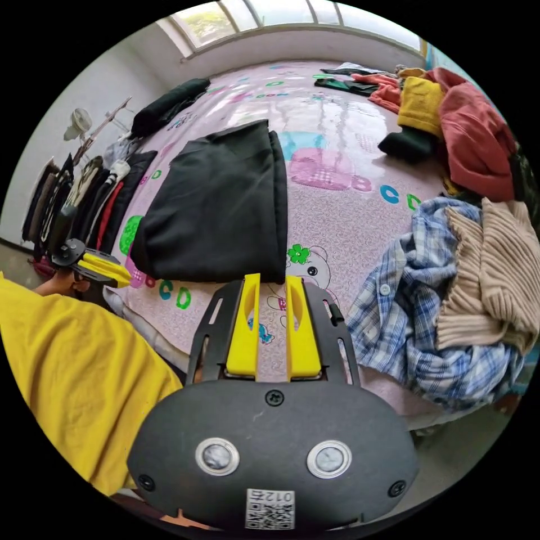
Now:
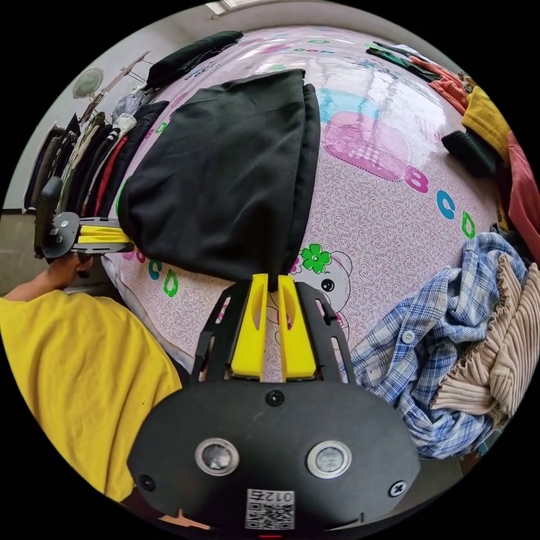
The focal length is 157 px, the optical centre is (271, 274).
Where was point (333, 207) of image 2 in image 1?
[304, 217]
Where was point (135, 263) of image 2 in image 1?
[144, 290]
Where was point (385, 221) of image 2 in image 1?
[342, 218]
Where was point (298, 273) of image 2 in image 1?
[288, 267]
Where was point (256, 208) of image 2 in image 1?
[250, 226]
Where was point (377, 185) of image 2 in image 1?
[332, 195]
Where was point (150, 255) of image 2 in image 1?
[163, 276]
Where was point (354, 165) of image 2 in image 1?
[313, 186]
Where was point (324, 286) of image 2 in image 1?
[310, 272]
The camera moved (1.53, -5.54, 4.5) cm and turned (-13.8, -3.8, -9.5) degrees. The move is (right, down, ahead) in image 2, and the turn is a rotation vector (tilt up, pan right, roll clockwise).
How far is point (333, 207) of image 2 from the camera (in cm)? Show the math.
Match in image 1: (304, 217)
Lens distortion: too large to triangulate
Depth by eye ≈ 15.4 cm
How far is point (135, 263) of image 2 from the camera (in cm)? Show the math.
Match in image 1: (144, 290)
Lens distortion: too large to triangulate
Depth by eye ≈ 23.2 cm
